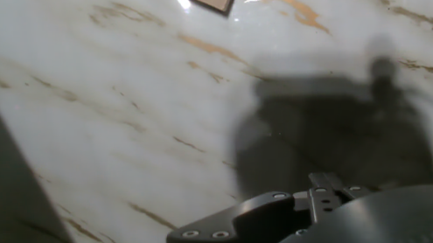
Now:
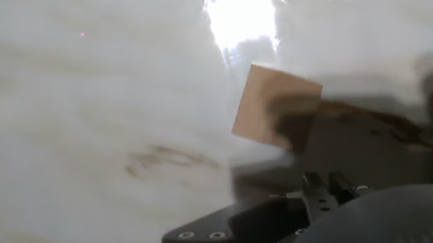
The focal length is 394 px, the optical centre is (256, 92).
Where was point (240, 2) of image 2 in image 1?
out of view
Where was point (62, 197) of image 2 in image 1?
[37, 34]
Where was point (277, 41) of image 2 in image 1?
out of view
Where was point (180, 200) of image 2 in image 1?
[131, 47]
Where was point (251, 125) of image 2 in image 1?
out of view
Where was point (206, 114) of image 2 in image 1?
out of view
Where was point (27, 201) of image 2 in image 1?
[9, 34]
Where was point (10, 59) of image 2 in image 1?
out of view
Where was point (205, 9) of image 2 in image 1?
out of view
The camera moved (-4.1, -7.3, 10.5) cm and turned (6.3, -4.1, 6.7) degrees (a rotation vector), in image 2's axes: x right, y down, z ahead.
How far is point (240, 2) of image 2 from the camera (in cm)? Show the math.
In image 1: out of view, so can't triangulate
Depth by eye ≈ 30.2 cm
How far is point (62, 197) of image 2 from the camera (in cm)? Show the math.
In image 1: (37, 34)
Lens distortion: small
With the camera's turn undone = (37, 34) rotated by (-6.3, 4.1, -6.7) degrees = (71, 102)
Shift in y = 102 − 197 = -95 px
Pixels from centre = 102 − 92 = 10 px
Depth = (focal length × move down − pixels from centre × move ahead) ÷ shift = (394 × (-7.3) − 10 × 10.5) ÷ (-95) = (-2876.2 − 105) ÷ (-95) = -2981.2 ÷ (-95) = 31.4 cm
